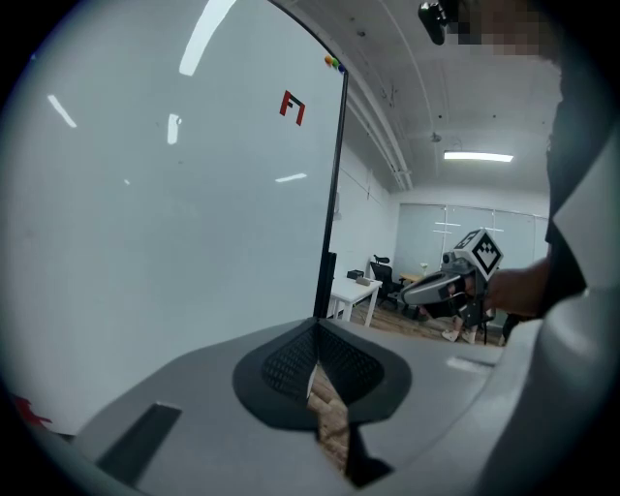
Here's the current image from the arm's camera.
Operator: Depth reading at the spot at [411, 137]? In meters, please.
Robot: 2.10
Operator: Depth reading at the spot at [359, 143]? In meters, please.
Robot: 2.10
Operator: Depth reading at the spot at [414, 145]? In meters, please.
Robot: 2.41
